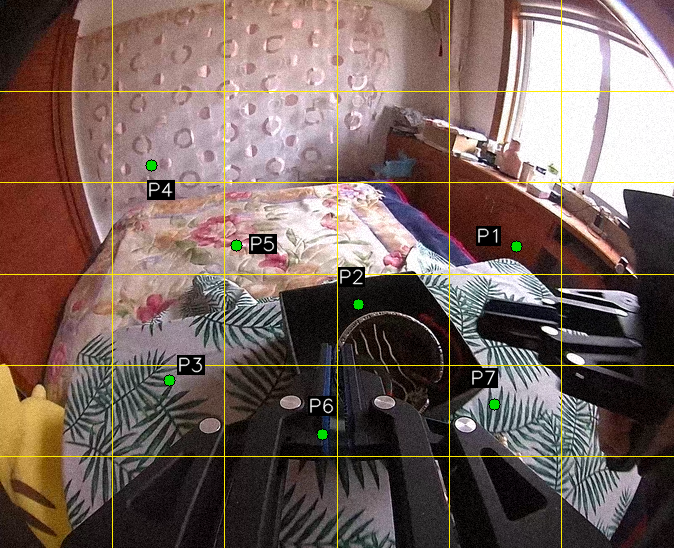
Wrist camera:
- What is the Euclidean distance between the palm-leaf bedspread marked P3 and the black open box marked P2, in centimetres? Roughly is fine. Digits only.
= 19
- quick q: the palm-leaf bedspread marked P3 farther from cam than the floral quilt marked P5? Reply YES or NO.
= NO
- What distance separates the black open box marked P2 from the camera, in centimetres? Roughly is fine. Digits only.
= 23
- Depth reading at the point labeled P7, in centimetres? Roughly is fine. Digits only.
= 20
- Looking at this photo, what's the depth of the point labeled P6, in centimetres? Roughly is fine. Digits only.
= 7
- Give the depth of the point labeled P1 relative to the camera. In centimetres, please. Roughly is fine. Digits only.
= 114
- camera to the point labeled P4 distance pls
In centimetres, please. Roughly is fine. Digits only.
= 135
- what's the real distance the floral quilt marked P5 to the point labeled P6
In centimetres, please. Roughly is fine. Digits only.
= 86
